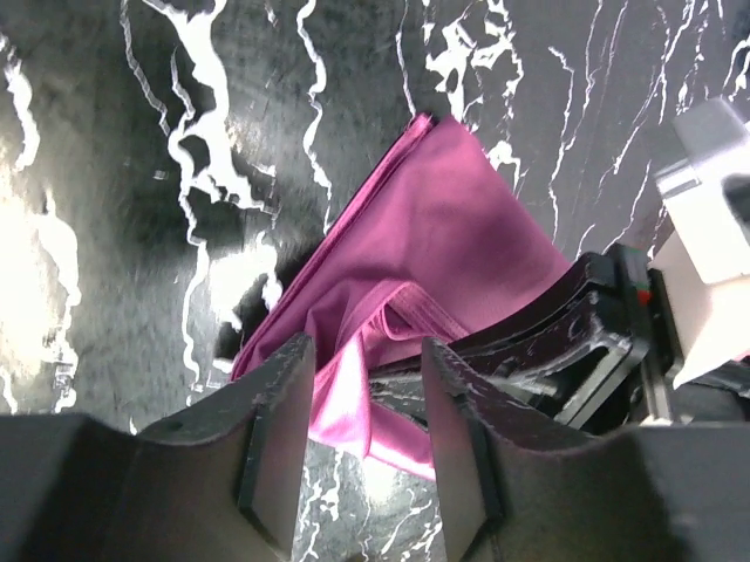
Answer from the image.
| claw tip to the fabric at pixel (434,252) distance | 3.1 in |
